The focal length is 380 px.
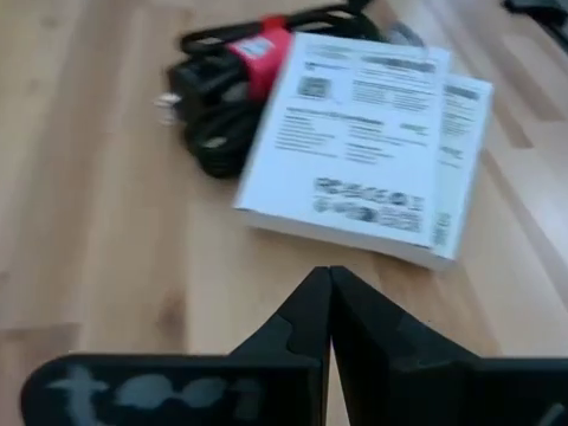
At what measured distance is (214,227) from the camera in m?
0.190

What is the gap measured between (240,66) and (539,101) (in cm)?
22.8

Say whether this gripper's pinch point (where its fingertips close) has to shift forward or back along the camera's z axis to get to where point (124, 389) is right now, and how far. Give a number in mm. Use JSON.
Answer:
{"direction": "back", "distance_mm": 73}

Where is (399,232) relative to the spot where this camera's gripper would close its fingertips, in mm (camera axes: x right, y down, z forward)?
(33, -12, 46)

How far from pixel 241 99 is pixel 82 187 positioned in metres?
0.096

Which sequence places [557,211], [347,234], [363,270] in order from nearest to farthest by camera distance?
[347,234] → [363,270] → [557,211]

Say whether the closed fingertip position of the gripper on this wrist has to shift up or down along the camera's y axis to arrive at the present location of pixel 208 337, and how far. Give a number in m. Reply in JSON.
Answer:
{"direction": "down", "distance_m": 0.031}

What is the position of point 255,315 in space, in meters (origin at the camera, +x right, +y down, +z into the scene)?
(-0.012, 0.044, 0.165)

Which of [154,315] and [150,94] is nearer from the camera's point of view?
[154,315]

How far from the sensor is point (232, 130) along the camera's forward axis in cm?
19.5

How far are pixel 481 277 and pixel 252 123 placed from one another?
0.457 feet

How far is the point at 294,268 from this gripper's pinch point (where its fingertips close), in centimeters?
7.2

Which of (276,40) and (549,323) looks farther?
(276,40)

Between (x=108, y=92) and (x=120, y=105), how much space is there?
0.015 m

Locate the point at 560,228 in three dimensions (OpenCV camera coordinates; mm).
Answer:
(156, 9, 209)

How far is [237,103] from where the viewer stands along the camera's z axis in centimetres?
20.7

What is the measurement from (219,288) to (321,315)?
105mm

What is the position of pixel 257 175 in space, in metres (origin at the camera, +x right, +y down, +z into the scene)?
(-0.012, -0.016, 0.170)

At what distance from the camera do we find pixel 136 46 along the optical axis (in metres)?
0.277

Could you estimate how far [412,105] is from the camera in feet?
0.609

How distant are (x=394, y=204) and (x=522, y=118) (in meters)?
0.176

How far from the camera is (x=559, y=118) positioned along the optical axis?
0.272m

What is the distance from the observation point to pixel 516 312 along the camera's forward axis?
0.574 feet

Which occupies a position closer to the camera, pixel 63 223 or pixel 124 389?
pixel 124 389

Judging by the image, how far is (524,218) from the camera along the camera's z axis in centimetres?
21.1

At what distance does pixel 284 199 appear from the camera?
0.164 meters

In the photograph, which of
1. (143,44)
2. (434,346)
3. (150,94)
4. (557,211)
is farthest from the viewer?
(143,44)
